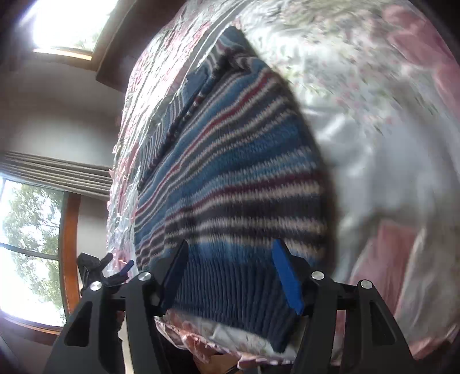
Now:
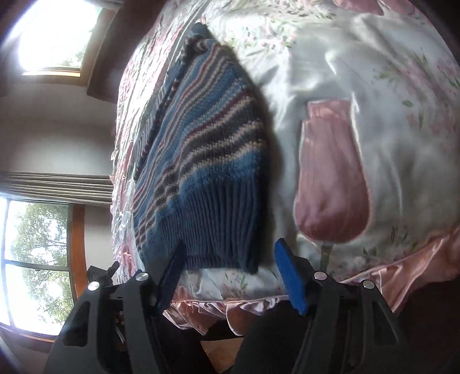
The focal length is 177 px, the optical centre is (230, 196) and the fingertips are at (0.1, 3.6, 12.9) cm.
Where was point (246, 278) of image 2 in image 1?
[268, 346]
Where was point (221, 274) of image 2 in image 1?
[241, 334]
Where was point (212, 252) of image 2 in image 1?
[236, 319]
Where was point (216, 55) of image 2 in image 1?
[269, 88]
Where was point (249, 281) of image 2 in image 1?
[270, 347]
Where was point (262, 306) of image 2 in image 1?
[276, 363]
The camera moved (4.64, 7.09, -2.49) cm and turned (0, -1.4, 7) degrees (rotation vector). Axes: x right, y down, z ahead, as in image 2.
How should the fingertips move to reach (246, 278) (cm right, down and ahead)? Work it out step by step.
Same point in image 1: (268, 346)
Lens distortion: too large to triangulate
Depth by eye ~ 15.9 cm
Right of the camera ~ 1.6 cm
Down from the camera ~ 8.0 cm
From the fingertips = (right, down, depth) - fingertips = (1.6, 8.0, 15.9) - (0.1, 3.6, 12.9) = (1.5, 4.4, 3.0) cm
Between the fingers? no
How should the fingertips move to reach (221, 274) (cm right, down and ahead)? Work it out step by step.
Same point in image 1: (241, 334)
Lens distortion: too large to triangulate
Depth by eye ~ 18.2 cm
Right of the camera ~ -1.0 cm
Down from the camera ~ 8.5 cm
From the fingertips = (right, down, depth) - fingertips = (-1.0, 8.5, 18.2) - (0.1, 3.6, 12.9) = (-1.1, 4.9, 5.3) cm
Between the fingers? no
